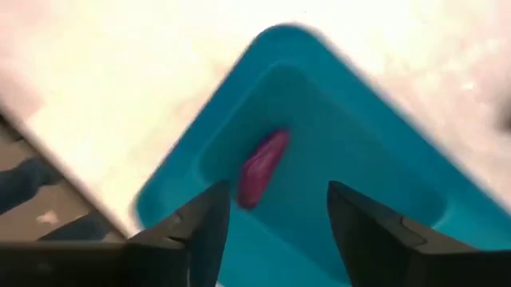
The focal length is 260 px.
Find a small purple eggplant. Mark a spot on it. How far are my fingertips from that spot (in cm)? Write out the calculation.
Where the fingertips would meet: pixel (281, 189), depth ≈ 10.9 cm
Small purple eggplant: pixel (259, 167), depth ≈ 17.5 cm
Forward = object depth − fingertip depth = 17.5 − 10.9 = 6.6 cm
Right of the fingertips ≈ -0.8 cm
Down from the fingertips ≈ -0.4 cm
Total distance = √(forward² + right² + down²) = √(6.6² + (-0.8)² + (-0.4)²) = 6.7 cm
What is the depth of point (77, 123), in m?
0.193
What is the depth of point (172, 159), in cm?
19.4
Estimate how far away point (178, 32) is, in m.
0.168
